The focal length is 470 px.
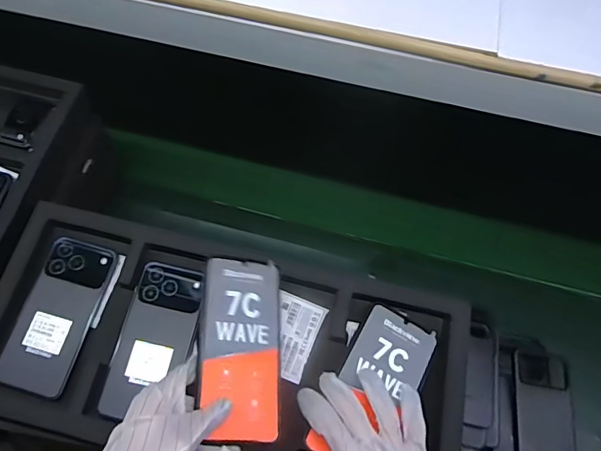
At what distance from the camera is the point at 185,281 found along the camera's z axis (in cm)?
49.6

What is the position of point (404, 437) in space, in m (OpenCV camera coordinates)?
(0.091, 0.188, 0.425)

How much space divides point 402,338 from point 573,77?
0.927 feet

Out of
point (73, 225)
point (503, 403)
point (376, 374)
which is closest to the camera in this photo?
point (376, 374)

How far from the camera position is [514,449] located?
672mm

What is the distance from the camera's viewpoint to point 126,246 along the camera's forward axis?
504 mm

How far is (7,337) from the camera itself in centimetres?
45.3

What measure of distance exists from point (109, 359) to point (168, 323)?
6.9 cm

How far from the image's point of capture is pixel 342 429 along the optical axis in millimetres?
409

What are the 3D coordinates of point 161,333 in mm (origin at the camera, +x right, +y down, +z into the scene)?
(-148, 114, 480)

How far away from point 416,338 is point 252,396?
0.182 metres

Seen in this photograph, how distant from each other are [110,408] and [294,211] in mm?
586

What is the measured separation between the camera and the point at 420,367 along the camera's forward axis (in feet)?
1.561

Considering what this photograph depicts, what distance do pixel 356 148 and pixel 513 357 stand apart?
18.21 inches

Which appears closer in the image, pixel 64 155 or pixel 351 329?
pixel 351 329

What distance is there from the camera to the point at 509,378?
2.290 ft

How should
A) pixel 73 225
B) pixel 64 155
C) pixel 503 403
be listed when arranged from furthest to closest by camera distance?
pixel 503 403 > pixel 64 155 > pixel 73 225

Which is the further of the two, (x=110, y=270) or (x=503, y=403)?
(x=503, y=403)

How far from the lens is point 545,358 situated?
725 millimetres

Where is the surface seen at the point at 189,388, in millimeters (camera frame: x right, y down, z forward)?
(-99, 145, 405)

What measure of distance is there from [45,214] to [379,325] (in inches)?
15.11

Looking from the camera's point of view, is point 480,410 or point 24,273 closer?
point 24,273

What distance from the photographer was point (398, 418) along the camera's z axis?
432 mm
